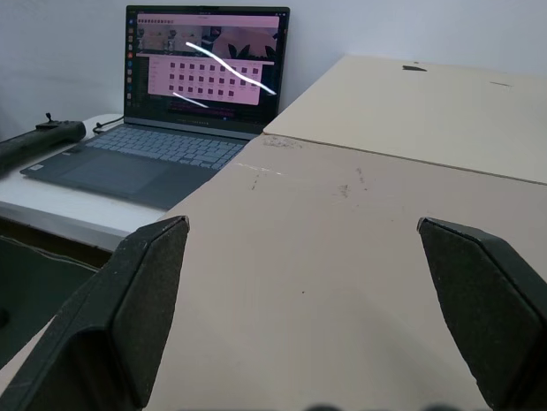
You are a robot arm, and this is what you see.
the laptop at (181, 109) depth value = 650 millimeters.
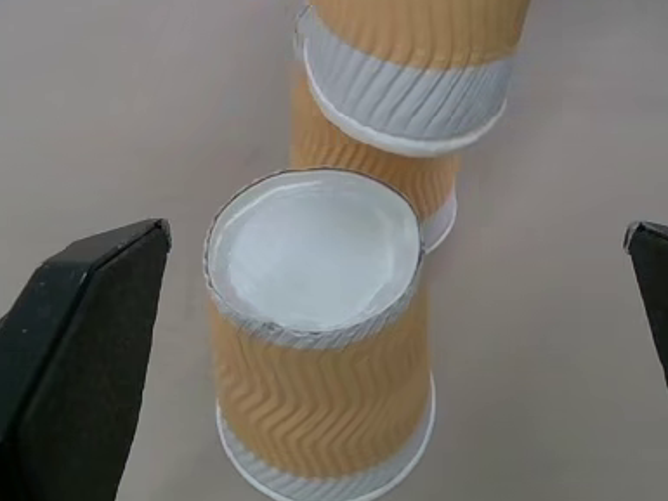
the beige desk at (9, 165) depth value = 294 millimeters.
